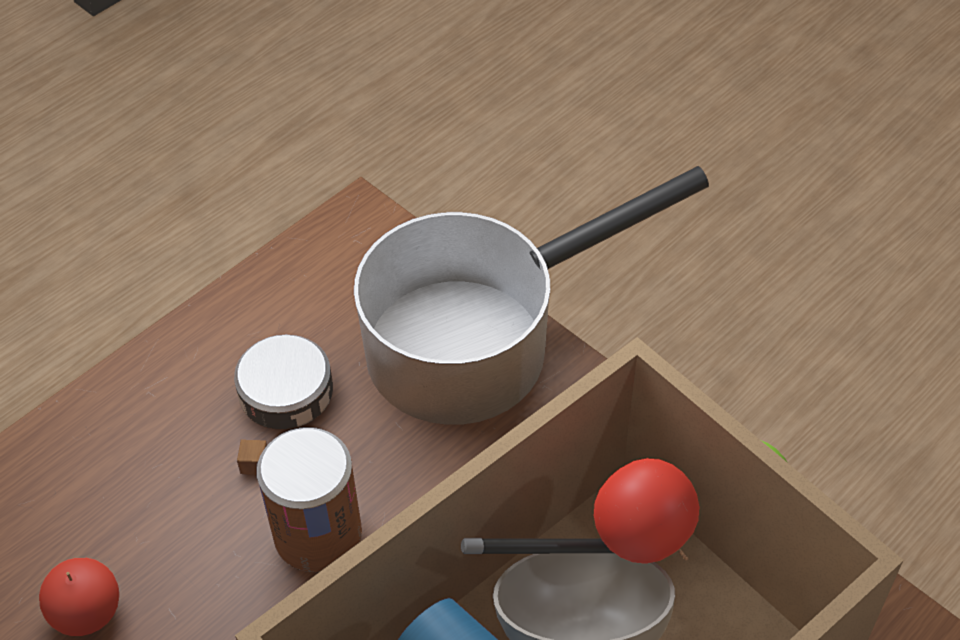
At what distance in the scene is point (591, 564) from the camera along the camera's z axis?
108.8 centimetres

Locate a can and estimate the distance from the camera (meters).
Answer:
[283,382], 1.257 meters

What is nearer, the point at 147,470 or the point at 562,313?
the point at 147,470

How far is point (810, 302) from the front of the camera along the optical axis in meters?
2.162

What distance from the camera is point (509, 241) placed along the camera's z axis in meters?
1.297

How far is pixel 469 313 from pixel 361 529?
0.249m

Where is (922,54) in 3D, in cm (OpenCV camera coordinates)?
(77.2, -46.3, 250.1)

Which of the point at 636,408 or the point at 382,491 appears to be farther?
the point at 382,491

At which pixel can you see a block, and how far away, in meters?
(250, 455), 1.226 meters

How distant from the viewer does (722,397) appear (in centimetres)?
205.7

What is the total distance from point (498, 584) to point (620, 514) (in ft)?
0.347

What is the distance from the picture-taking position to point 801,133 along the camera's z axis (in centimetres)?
238.5

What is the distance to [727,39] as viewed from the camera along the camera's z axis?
2.533m

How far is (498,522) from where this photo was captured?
3.667ft

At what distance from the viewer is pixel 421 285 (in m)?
1.360

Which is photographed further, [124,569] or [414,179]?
[414,179]

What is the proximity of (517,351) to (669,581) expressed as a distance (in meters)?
0.265

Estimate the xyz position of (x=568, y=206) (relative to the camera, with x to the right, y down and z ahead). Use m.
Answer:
(0.141, -0.181, 2.291)

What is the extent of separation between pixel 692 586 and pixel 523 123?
136.3 cm
